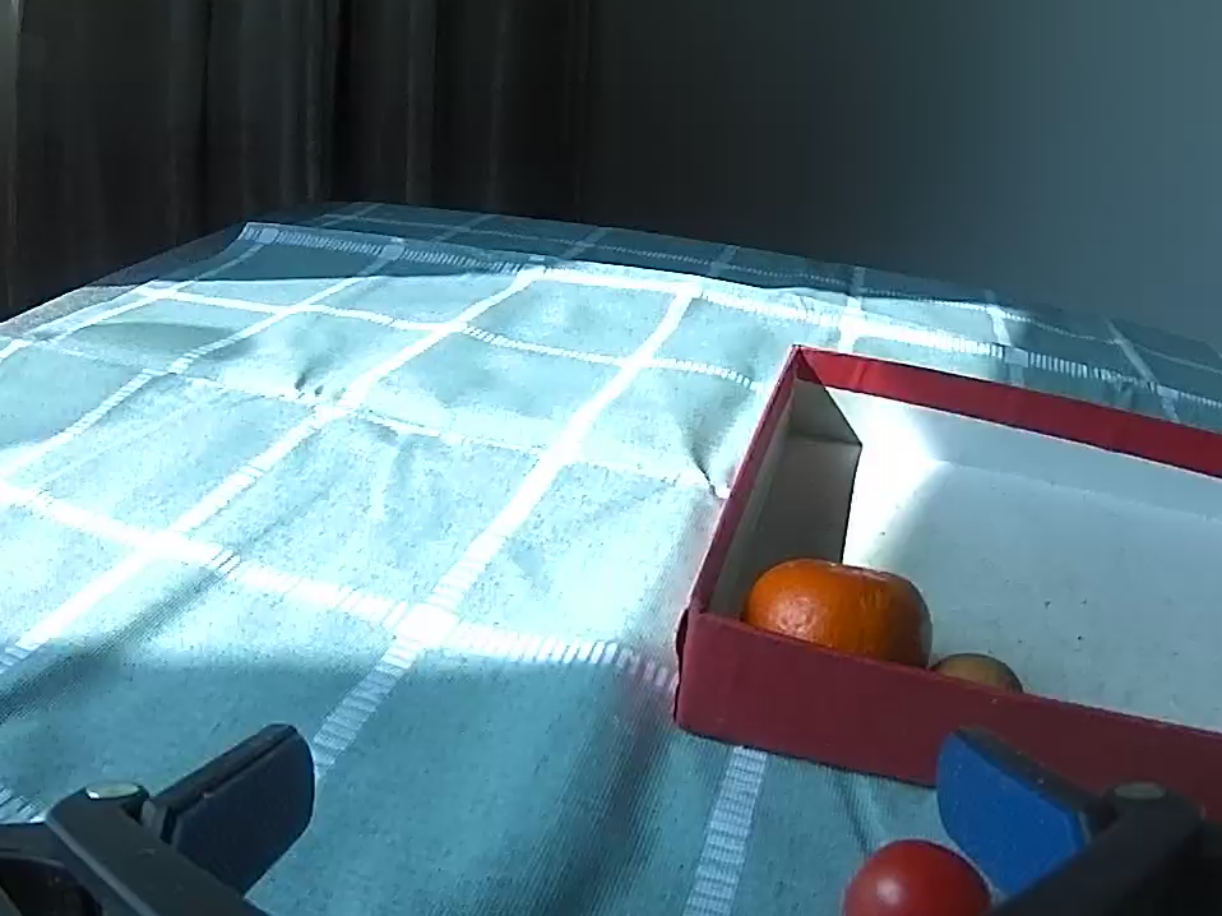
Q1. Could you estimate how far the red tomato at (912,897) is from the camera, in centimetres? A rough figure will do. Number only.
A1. 15

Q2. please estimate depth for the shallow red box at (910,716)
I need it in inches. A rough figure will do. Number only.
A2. 8

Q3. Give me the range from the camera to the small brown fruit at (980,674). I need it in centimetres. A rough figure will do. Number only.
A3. 20

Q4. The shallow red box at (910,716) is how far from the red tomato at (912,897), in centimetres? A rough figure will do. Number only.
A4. 5

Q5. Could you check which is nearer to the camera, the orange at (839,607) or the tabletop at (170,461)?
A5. orange

